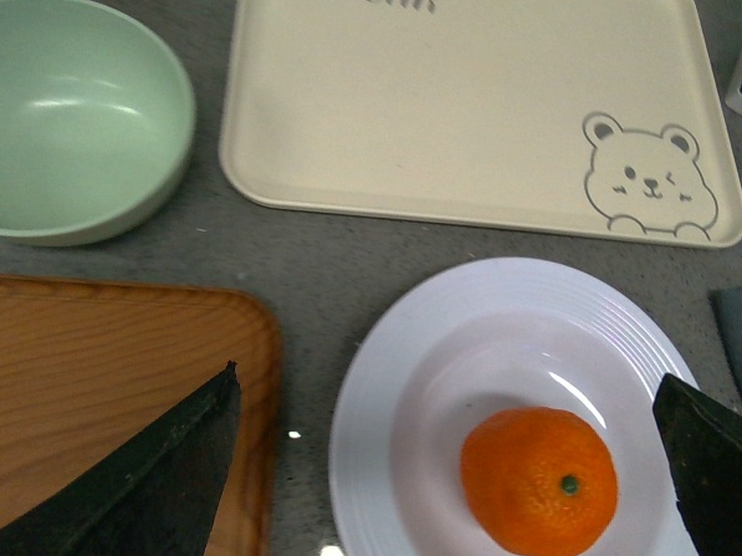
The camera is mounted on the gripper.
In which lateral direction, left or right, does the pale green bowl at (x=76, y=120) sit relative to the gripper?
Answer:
left
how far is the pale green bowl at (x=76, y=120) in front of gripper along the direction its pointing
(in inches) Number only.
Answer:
8.8
